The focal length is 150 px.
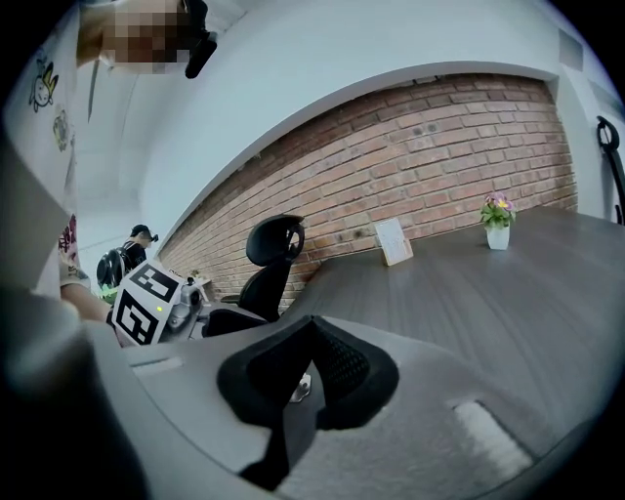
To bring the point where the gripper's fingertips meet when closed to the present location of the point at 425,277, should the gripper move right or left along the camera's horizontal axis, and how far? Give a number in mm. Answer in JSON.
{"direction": "right", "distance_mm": 288}

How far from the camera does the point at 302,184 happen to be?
2.311 ft

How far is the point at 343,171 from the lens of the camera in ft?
2.014

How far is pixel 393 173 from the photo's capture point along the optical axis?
536mm

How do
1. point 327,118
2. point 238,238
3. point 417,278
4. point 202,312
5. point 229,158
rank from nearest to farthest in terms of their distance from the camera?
point 202,312 < point 417,278 < point 327,118 < point 229,158 < point 238,238

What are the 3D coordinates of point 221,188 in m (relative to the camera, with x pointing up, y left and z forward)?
(0.415, 0.670, 0.947)

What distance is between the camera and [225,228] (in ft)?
3.411

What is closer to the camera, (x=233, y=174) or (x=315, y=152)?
(x=315, y=152)

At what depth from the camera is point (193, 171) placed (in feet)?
2.773

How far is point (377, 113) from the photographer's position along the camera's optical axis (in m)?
0.477

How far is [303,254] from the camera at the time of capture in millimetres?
819

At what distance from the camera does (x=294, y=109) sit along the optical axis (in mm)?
478

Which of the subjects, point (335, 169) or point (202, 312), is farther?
point (335, 169)

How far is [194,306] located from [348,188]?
2.154 feet

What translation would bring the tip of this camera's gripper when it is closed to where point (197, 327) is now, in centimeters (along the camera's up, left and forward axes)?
(-5.3, 14.1, 4.1)

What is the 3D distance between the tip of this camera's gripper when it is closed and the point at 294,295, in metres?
0.879

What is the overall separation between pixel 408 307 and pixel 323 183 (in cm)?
60.0

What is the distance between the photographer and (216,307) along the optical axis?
0.190 meters

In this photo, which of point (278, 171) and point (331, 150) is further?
point (278, 171)

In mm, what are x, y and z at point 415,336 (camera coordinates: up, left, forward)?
(-145, -163, 186)

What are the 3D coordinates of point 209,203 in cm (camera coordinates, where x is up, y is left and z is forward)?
(34.4, 84.5, 104.7)

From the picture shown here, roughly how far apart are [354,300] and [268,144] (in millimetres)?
792

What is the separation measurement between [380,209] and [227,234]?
1.056 meters

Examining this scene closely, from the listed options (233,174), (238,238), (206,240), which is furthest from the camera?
(206,240)

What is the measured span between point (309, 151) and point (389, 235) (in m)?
0.531

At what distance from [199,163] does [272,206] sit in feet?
2.137

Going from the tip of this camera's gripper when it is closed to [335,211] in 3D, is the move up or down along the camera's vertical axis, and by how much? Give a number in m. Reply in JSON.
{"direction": "up", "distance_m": 0.213}
